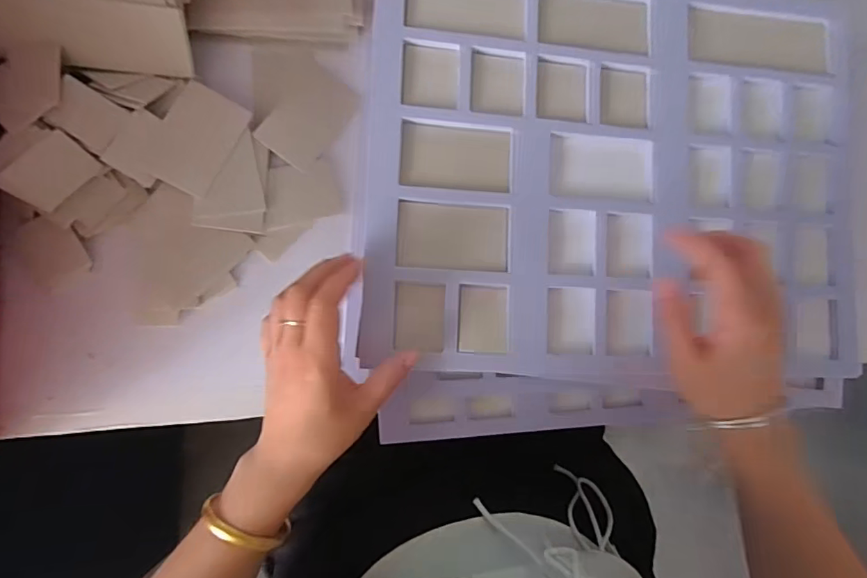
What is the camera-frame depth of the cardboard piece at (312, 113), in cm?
45.7
